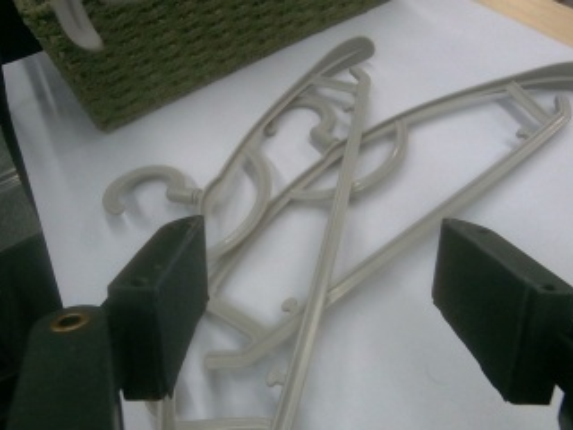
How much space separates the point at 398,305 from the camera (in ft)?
0.812

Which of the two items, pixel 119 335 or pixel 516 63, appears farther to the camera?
pixel 516 63

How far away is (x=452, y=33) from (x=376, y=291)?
0.306m

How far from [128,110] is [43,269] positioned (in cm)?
18.7

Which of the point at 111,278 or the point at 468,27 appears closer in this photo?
the point at 111,278

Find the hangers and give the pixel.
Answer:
[328,206]

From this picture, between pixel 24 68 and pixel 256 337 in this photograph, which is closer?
pixel 256 337

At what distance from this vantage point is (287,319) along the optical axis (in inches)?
9.10

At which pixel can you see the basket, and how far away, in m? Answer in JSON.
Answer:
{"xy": [176, 54], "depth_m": 0.361}

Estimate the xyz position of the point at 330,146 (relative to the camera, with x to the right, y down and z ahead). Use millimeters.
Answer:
(36, -57, 322)

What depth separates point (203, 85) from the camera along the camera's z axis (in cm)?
39.6

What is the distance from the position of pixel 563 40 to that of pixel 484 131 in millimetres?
185

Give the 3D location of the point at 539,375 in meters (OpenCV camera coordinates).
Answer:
(0.047, 0.030, 0.072)

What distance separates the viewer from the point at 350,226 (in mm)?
285

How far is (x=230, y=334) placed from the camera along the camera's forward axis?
0.250 meters

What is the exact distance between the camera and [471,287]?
0.086 metres

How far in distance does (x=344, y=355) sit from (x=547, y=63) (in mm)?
332

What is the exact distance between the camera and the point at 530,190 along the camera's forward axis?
11.19 inches

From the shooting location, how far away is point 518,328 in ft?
0.234
